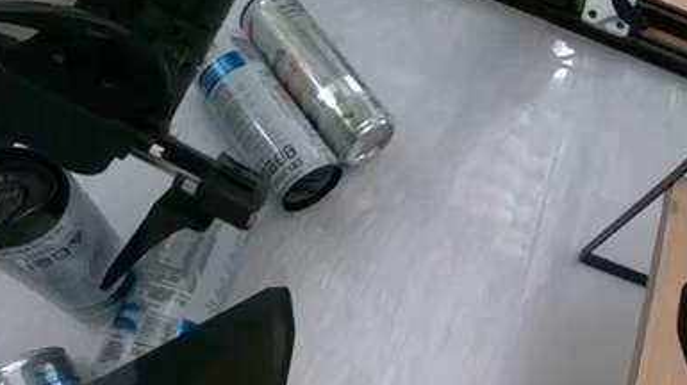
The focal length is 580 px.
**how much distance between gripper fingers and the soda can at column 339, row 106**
Distance is 14.4 inches.

